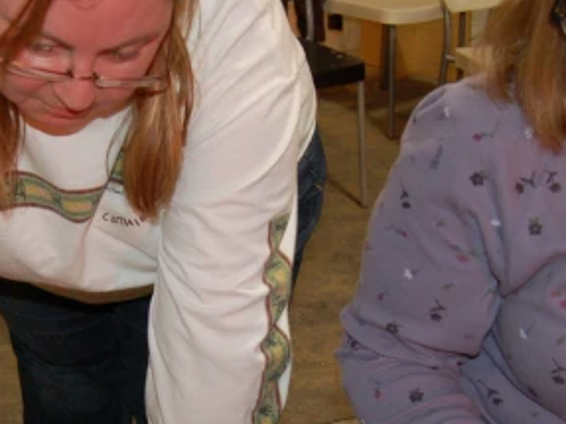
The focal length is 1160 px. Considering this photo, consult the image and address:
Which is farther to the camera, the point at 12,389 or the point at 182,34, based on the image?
the point at 12,389

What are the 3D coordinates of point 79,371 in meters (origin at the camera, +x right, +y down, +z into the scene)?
(-0.32, 0.25, 1.80)

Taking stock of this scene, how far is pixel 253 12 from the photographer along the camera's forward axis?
1264 mm

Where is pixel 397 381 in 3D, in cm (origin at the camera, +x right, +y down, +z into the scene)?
(13, 19, 132)

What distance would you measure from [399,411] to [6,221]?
1.68ft

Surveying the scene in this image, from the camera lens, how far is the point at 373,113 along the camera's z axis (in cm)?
543

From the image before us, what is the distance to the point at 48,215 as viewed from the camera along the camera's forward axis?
1.38 metres

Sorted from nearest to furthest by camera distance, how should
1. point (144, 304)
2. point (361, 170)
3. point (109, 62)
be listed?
1. point (109, 62)
2. point (144, 304)
3. point (361, 170)

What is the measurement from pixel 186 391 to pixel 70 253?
24 cm

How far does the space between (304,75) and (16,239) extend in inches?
16.9

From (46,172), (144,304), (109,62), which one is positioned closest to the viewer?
(109,62)

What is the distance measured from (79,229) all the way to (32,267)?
92 mm

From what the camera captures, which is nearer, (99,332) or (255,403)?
(255,403)

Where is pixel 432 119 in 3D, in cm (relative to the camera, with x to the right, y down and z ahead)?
(17, -10, 132)

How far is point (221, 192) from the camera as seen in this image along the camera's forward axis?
1.26 metres

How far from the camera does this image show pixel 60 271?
1.46 meters

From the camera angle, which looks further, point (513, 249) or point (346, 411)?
point (346, 411)

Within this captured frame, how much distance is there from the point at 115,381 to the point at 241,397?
568 mm

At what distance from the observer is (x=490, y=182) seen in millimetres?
1264

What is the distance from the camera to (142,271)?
4.99 ft

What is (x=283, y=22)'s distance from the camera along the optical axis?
1.36 metres

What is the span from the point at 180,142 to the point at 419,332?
1.12ft

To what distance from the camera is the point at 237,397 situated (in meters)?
1.33
